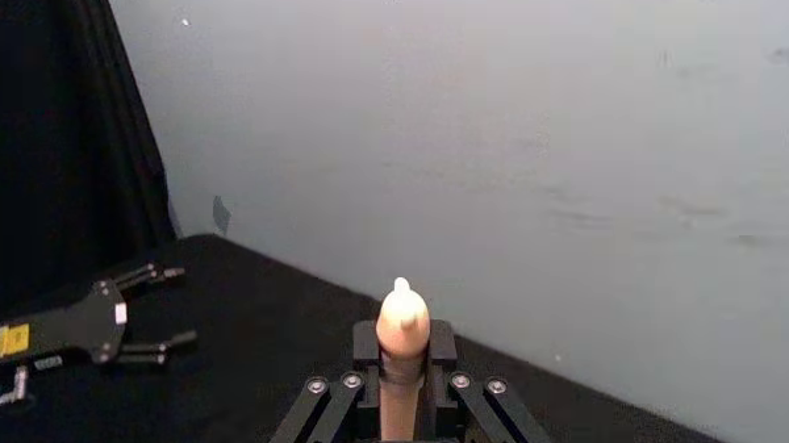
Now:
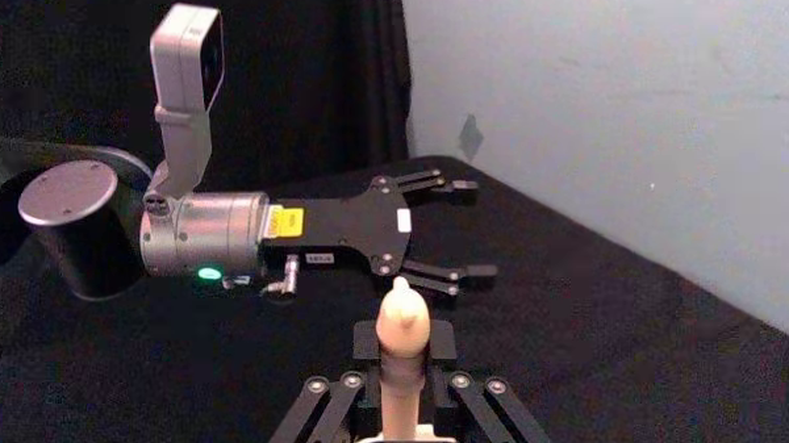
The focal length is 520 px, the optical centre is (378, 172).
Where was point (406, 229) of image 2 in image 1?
[123, 320]
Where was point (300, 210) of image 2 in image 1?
[25, 327]
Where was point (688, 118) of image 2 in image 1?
[349, 185]
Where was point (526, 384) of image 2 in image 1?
[252, 414]
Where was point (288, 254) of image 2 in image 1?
[17, 366]
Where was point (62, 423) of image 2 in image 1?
out of view
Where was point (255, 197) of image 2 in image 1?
out of view
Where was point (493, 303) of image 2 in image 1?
[233, 357]
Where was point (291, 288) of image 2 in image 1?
[20, 395]
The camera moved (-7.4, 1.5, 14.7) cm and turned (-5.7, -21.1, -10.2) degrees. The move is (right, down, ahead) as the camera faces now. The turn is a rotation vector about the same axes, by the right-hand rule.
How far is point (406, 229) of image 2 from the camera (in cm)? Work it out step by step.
In image 1: (123, 320)
Lens distortion: small
Corrected for the turn = (123, 320) rotated by (5.7, 21.1, 10.2) degrees = (319, 227)
Shift in x = 319 − 406 = -87 px
Pixels from centre = 319 − 378 = -59 px
Depth = (focal length × move right − pixels from centre × move ahead) ÷ shift = (520 × (-7.4) − (-59) × 14.7) ÷ (-87) = (-3848 − (-867.3)) ÷ (-87) = -2980.7 ÷ (-87) = 34.3 cm
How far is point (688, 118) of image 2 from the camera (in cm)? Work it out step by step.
In image 1: (349, 185)
Lens distortion: small
Corrected for the turn = (349, 185) rotated by (5.7, 21.1, 10.2) degrees = (548, 144)
Shift in x = 548 − 688 = -140 px
Pixels from centre = 548 − 378 = 170 px
Depth = (focal length × move right − pixels from centre × move ahead) ÷ shift = (520 × (-7.4) − 170 × 14.7) ÷ (-140) = (-3848 − 2499) ÷ (-140) = -6347 ÷ (-140) = 45.3 cm
